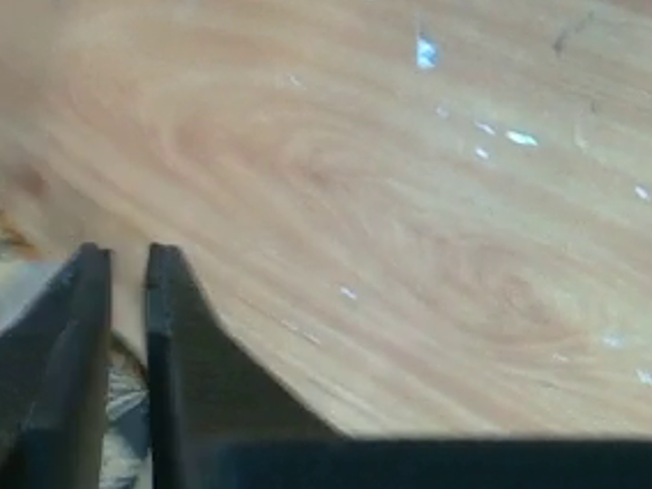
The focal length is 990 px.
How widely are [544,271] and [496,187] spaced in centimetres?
2.9

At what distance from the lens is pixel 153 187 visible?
37.9 cm

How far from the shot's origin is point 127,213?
385 millimetres

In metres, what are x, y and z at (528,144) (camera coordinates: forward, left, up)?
(0.322, -0.062, 0.032)

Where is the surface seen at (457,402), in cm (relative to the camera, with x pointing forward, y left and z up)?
(34.1, -4.1, -5.1)

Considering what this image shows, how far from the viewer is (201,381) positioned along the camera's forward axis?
0.301 feet

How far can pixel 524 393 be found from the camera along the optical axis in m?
0.33

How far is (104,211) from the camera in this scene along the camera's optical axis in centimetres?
38.9

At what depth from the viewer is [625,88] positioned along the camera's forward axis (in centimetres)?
30.8

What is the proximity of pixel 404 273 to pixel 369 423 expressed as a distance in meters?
0.05

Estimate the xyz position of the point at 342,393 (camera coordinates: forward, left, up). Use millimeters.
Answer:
(357, -4, -51)

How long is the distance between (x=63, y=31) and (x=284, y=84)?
10.3cm

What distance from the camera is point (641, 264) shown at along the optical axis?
0.31 meters

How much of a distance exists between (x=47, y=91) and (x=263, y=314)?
0.425 feet

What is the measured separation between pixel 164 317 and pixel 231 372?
1.8 cm

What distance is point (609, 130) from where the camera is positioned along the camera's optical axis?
31.2 centimetres

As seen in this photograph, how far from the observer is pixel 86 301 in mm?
113
